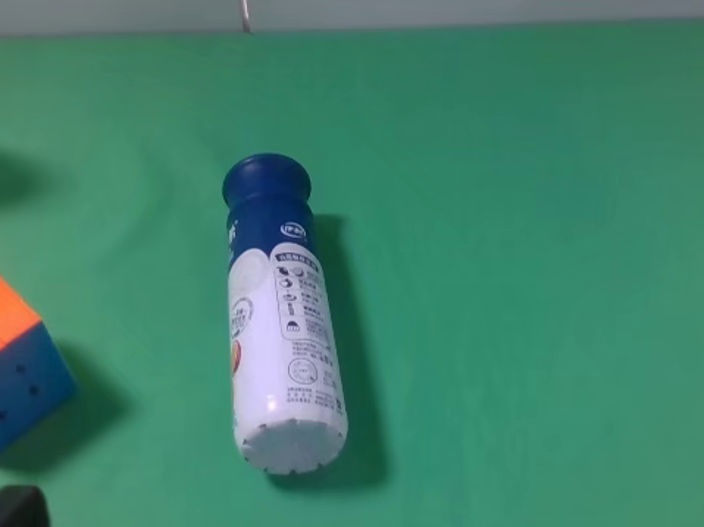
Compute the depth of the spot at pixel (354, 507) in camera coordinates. Its depth is about 38.6 cm.
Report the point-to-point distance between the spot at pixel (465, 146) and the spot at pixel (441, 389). I get 19.4 cm.
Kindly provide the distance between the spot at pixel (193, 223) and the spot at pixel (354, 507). About 20.8 cm.
